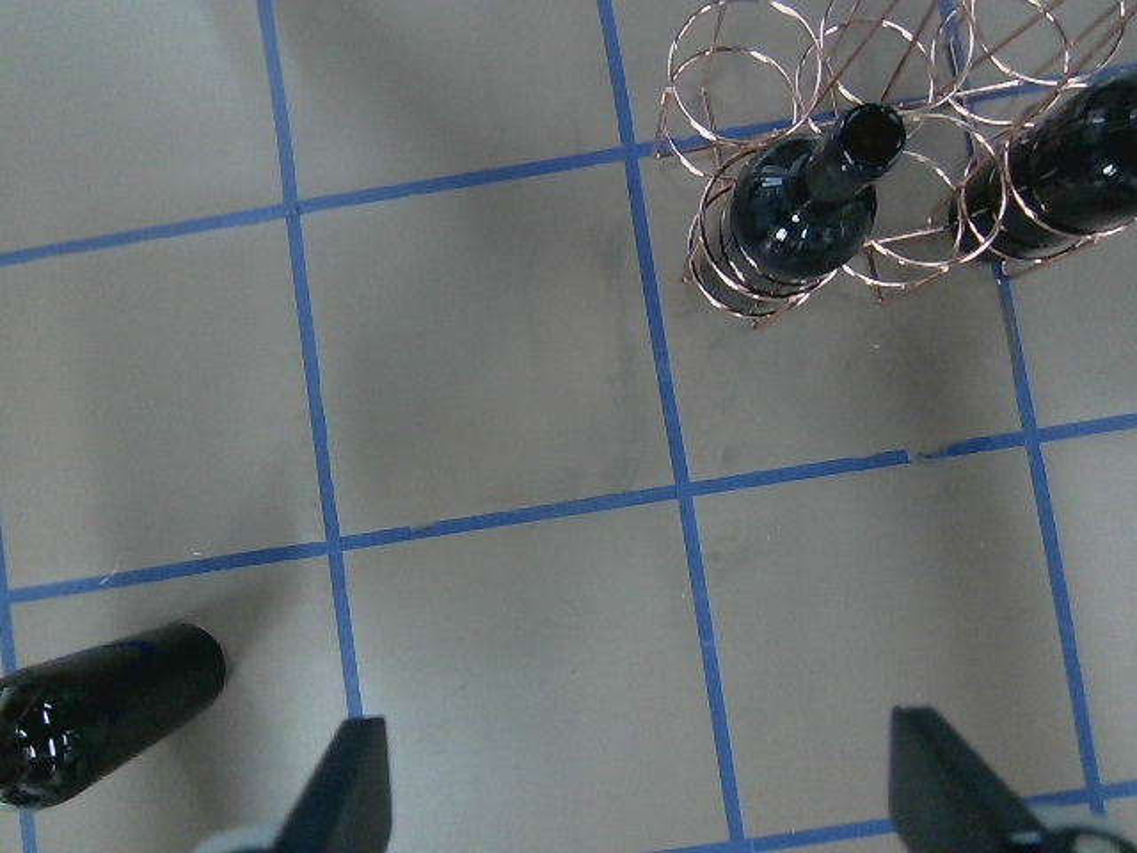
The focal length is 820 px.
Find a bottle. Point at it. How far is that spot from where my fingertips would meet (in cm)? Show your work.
Where the fingertips would meet: at (634, 730), depth: about 16.0 cm
Bottle: at (80, 711), depth: about 41.6 cm
Ahead = object depth - fingertip depth = 41.6 - 16.0 = 25.6 cm
Right of the fingertips: about -26.5 cm
Down from the fingertips: about 8.8 cm
Straight-line distance = sqrt(ahead^2 + right^2 + down^2) = sqrt(25.6^2 + (-26.5)^2 + 8.8^2) = 37.9 cm
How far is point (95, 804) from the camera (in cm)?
56.5
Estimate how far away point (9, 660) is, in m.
0.572
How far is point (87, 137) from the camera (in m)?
0.588
